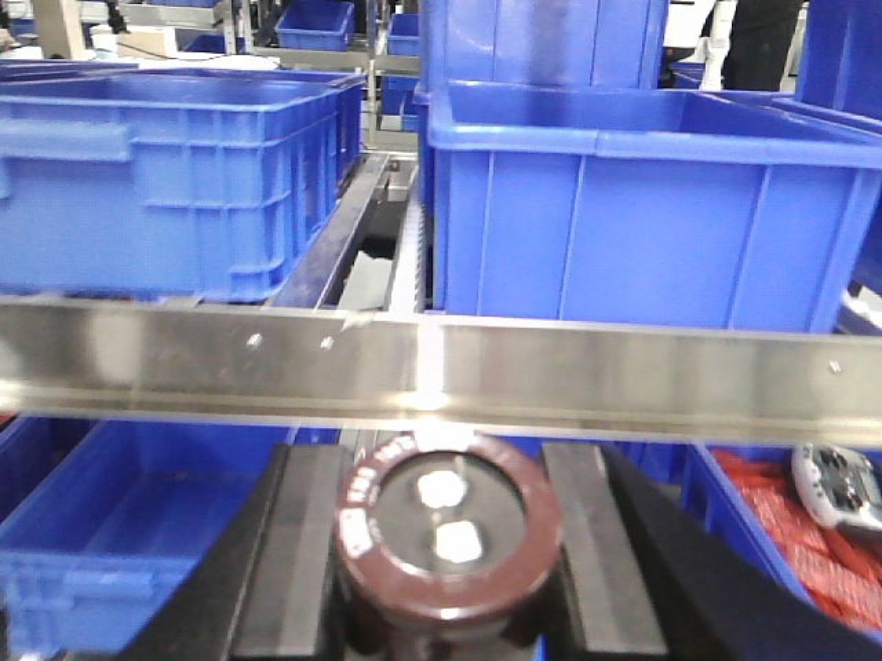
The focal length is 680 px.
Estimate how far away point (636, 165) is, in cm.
50.0
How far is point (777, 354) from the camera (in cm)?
54.1
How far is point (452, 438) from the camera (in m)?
0.098
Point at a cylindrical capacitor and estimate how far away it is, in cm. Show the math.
Pixel: (448, 517)
Edge pixels: (336, 544), (560, 544)
Span in pixels = 560 - 336 = 224 px
Actual span ~ 2.7 cm
Distance from the camera = focal length * actual span / span in pixels = 680 * 2.7 / 224 = 8.2 cm
